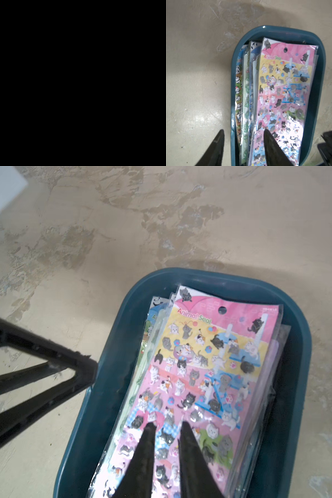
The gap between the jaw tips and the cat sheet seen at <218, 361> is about 9.3 cm.
